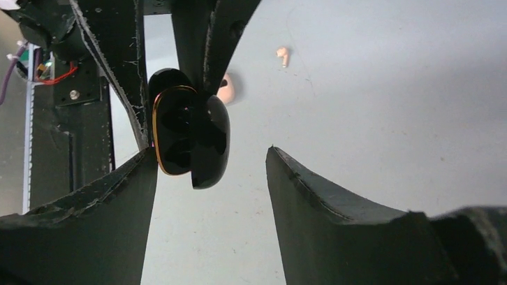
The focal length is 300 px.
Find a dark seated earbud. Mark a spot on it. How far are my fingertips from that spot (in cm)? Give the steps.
Where the fingertips would meet: at (212, 153), depth ≈ 14.9 cm
Dark seated earbud: at (189, 112), depth ≈ 13.1 cm
Ahead = object depth − fingertip depth = 13.1 − 14.9 = -1.8 cm
Right of the fingertips ≈ -1.0 cm
Down from the fingertips ≈ -2.0 cm
Total distance = √(ahead² + right² + down²) = √((-1.8)² + (-1.0)² + (-2.0)²) = 2.9 cm
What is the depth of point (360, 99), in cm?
44.6
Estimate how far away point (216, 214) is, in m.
0.404
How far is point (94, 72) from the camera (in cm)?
47.3
